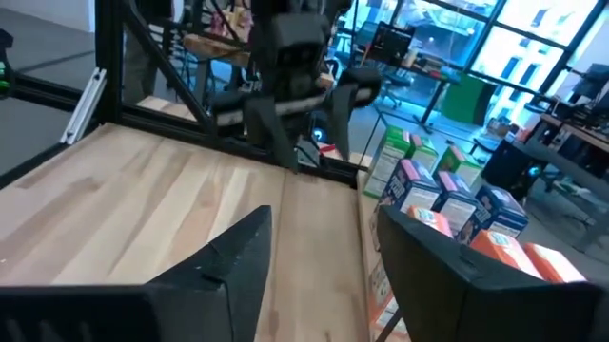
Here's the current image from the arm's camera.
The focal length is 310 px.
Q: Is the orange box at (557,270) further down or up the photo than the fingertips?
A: down
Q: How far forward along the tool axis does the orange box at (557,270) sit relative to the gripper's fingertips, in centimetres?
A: 16
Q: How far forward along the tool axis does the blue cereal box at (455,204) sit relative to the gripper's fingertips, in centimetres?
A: 26
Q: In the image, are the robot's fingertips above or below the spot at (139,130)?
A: below
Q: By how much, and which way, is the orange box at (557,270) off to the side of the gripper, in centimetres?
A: right by 25
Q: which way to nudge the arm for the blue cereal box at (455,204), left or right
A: right
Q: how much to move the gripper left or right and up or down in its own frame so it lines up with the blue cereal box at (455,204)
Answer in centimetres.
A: right by 19 and down by 13
